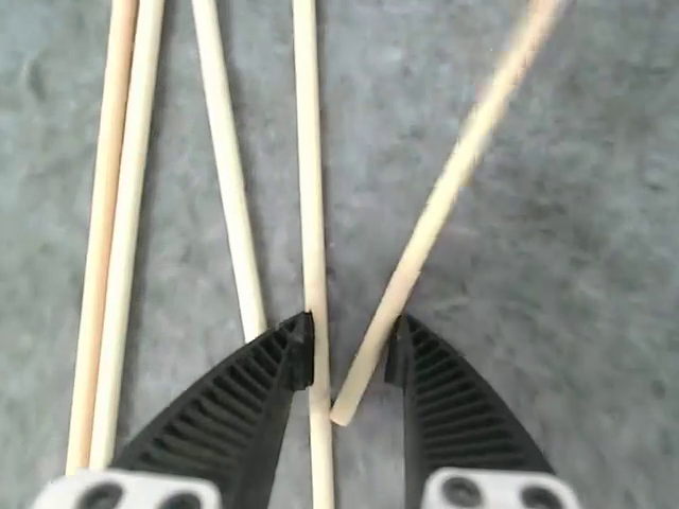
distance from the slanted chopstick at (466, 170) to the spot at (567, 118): 2.7 centimetres
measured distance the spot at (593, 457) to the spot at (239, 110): 12.6 centimetres
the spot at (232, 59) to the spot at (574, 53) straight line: 8.5 centimetres
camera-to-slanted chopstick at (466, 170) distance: 12.0 centimetres
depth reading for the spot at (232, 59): 12.4 centimetres
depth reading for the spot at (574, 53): 11.8 centimetres
